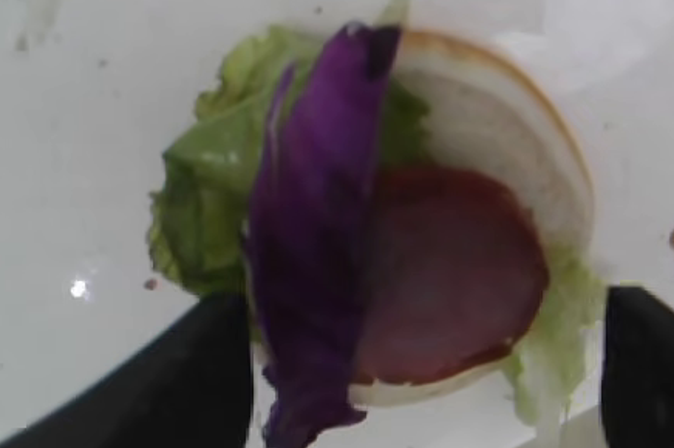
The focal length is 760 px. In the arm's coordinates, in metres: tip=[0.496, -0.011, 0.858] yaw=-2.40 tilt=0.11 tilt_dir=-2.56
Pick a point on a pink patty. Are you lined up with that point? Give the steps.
Pink patty: pixel (445, 277)
Where the gripper would land: (411, 255)
Error right in the image ~ 0.007 m
Error up in the image ~ -0.005 m
Image right, in the arm's axes = (cos(yaw), sin(yaw)) = (cos(-2.40), sin(-2.40)) = (-0.737, -0.675)
Image up, in the arm's axes = (-sin(yaw), cos(yaw)) = (0.675, -0.737)
Move = error right * image right + error up * image up = 0.007 * (-0.737, -0.675) + (-0.005) * (0.675, -0.737) = (-0.009, -0.001) m
New position = tip + move = (0.496, -0.011) + (-0.009, -0.001) = (0.487, -0.012) m
Length of the move = sqrt((-0.009)**2 + (-0.001)**2) = 0.009 m
Lined up (within 0.02 m)? 0.009 < 0.02, so yes
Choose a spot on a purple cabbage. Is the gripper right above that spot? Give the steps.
Purple cabbage: pixel (316, 229)
Where the gripper would land: (411, 255)
Error right in the image ~ -0.017 m
Error up in the image ~ 0.011 m
Image right, in the arm's axes = (cos(yaw), sin(yaw)) = (cos(-2.40), sin(-2.40)) = (-0.737, -0.675)
Image up, in the arm's axes = (-sin(yaw), cos(yaw)) = (0.675, -0.737)
Move = error right * image right + error up * image up = -0.017 * (-0.737, -0.675) + 0.011 * (0.675, -0.737) = (0.020, 0.003) m
New position = tip + move = (0.496, -0.011) + (0.020, 0.003) = (0.516, -0.008) m
Length of the move = sqrt(0.020**2 + 0.003**2) = 0.02022 m
Lined up (within 0.02 m)? 0.02022 >= 0.02, so no
